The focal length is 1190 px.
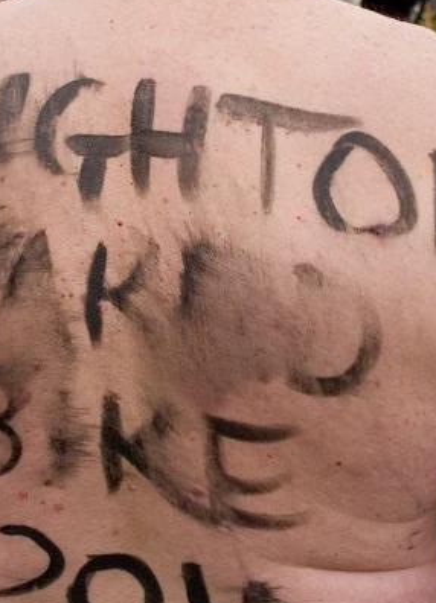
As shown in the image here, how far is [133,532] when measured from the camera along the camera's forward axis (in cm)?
133

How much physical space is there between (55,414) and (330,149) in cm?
41

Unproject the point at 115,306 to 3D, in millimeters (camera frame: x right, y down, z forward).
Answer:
(-110, 6, 1270)

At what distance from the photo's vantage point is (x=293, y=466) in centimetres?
128

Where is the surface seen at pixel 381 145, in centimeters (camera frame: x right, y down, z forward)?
(17, -16, 124)

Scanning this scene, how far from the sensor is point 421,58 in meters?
1.27

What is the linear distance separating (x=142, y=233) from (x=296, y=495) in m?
0.33

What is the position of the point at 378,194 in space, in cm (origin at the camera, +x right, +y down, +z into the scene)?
(17, -11, 123)

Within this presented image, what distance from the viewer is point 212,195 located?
1247 millimetres

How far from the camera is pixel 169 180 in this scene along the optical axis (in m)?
1.26

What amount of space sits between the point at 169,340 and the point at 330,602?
0.34 meters

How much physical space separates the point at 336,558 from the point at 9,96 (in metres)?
0.62

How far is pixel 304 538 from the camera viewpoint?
130cm

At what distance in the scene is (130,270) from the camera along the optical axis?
127cm

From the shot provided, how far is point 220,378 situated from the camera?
4.13 ft

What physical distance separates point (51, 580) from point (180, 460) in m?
0.22

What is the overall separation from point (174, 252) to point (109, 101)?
0.59 feet

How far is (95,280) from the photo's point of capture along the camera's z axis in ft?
4.17
